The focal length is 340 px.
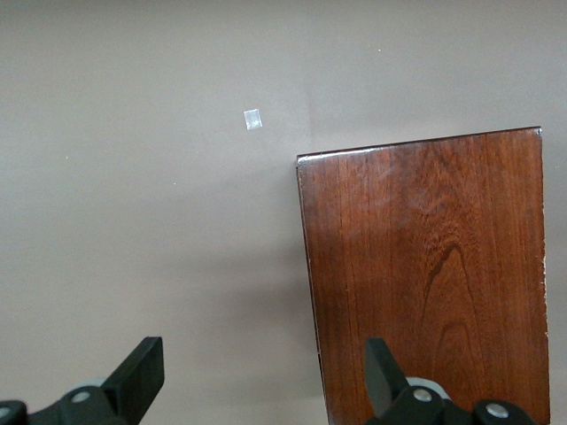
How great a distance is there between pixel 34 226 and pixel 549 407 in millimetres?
780

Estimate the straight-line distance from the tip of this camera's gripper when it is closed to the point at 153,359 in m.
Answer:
0.050

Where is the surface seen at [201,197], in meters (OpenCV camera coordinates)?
(-0.141, -0.031, 0.571)

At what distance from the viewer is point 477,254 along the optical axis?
0.371 m

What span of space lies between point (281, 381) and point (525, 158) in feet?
1.674

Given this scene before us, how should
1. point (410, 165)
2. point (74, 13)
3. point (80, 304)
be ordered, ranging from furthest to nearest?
point (80, 304), point (74, 13), point (410, 165)

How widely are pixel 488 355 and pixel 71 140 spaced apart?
67.0cm

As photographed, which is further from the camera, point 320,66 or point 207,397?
point 207,397

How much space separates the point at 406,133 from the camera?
0.557m

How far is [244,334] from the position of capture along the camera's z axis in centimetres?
60.2

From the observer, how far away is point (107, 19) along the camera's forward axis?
535 millimetres

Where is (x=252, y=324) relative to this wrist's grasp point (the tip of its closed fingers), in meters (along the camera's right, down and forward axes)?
(-0.049, 0.127, 0.435)

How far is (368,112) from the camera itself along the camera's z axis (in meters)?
0.553

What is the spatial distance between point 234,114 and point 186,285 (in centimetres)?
29.9

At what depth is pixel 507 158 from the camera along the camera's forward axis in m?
0.358

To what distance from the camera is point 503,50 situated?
0.540m

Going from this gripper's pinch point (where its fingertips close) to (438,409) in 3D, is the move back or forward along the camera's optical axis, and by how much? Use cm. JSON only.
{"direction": "back", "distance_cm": 6.7}

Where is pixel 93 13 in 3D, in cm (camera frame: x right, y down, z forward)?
(-30.3, -31.8, 53.4)

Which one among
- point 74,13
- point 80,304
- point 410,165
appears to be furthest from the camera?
point 80,304

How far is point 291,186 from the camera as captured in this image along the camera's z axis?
1.864 ft

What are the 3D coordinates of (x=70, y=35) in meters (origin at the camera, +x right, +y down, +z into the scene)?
(-0.341, -0.286, 0.538)

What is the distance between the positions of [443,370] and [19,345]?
689 millimetres

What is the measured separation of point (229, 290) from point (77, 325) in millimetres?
277

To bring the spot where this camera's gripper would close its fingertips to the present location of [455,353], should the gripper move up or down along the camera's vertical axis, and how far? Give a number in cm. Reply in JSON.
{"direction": "down", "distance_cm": 9.3}

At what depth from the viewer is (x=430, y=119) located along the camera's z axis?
0.554 meters

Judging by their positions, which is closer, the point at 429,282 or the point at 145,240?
the point at 429,282

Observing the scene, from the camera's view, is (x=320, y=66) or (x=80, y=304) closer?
(x=320, y=66)
